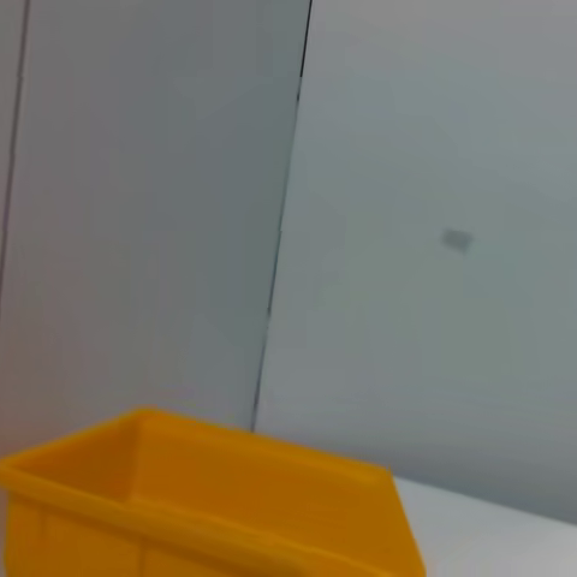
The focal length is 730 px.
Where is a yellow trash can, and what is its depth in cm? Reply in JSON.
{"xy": [150, 493], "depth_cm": 50.3}
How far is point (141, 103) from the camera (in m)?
0.55
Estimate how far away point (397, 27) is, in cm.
80.3
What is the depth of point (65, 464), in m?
0.43
